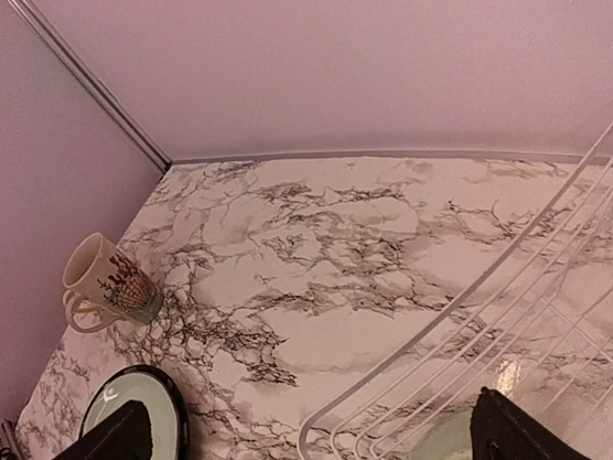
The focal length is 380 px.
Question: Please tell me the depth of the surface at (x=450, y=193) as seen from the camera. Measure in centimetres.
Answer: The depth is 42.4 cm.

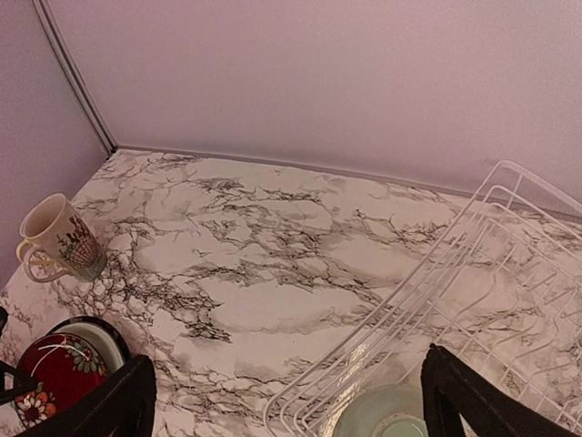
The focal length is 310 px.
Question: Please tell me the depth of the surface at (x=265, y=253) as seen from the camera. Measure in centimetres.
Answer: The depth is 44.6 cm.

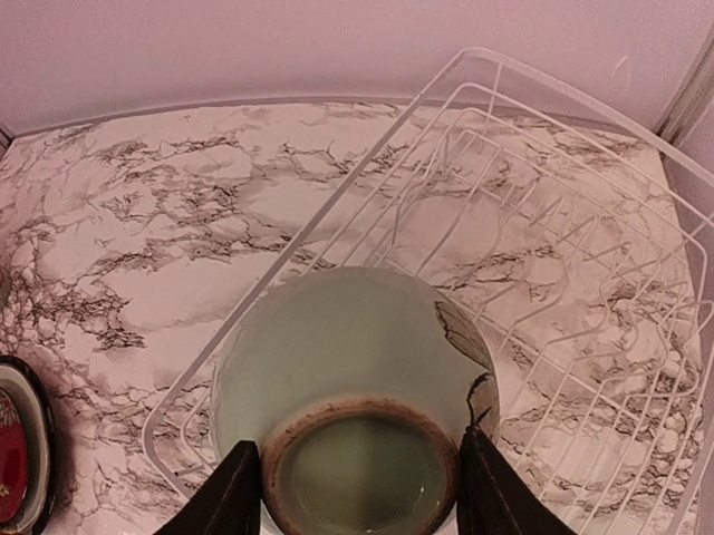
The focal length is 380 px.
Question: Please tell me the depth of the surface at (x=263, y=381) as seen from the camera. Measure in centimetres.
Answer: The depth is 10.3 cm.

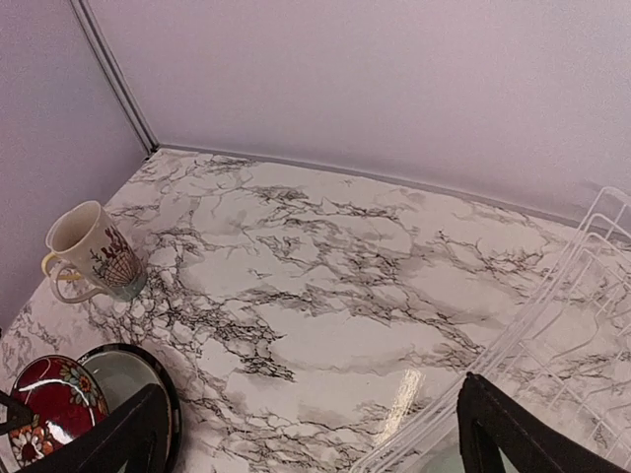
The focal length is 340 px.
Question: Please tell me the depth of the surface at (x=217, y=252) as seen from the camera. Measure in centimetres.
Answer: The depth is 48.4 cm.

